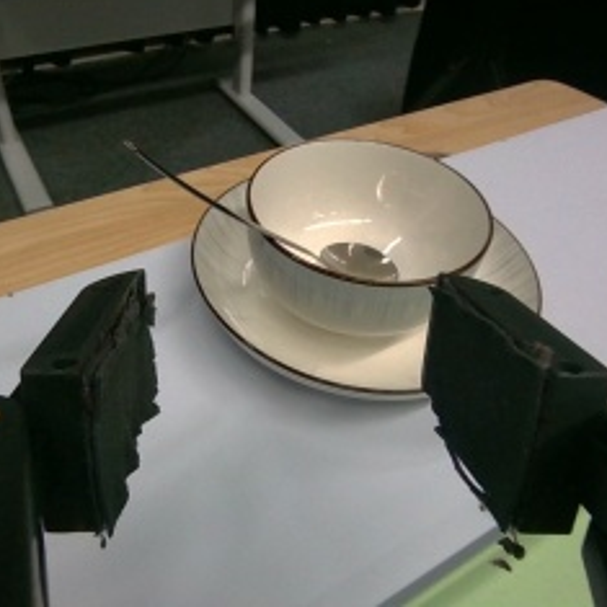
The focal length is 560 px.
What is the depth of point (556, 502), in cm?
7.7
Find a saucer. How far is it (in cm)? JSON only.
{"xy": [352, 368], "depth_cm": 27.2}
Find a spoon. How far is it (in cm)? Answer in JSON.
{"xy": [352, 259], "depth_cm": 30.1}
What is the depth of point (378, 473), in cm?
24.3
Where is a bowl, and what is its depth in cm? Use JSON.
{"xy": [339, 189], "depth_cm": 30.6}
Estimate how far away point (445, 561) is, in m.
0.216
